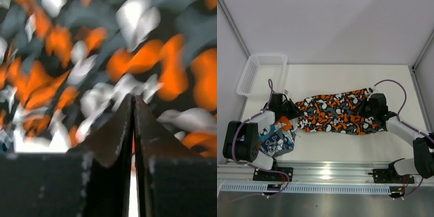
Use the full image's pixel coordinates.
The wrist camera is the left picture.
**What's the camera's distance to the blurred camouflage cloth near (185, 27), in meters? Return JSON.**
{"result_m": 0.201}

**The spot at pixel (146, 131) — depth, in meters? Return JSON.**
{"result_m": 0.091}

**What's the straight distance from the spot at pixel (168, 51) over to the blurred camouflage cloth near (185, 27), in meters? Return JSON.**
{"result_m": 0.024}

